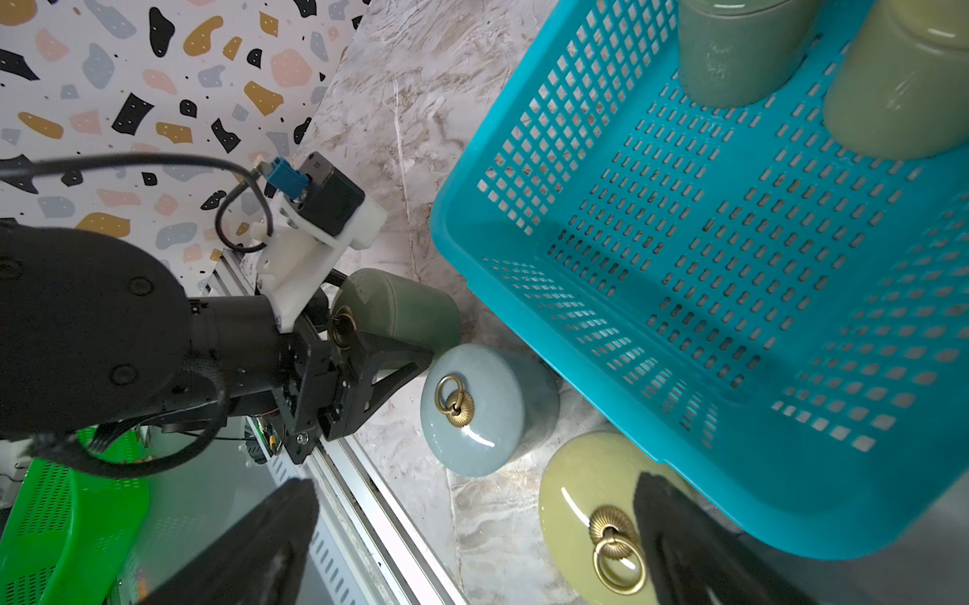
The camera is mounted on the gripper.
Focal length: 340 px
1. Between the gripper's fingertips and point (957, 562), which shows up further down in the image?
point (957, 562)
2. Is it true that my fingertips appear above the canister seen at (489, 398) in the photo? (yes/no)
no
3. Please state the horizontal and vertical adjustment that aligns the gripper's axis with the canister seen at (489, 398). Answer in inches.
right 0.3in, down 2.3in
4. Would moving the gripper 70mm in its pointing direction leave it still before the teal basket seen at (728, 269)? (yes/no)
yes
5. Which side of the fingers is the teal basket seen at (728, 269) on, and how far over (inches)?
right 6.9in
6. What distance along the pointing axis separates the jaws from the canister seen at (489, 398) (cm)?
10.4cm
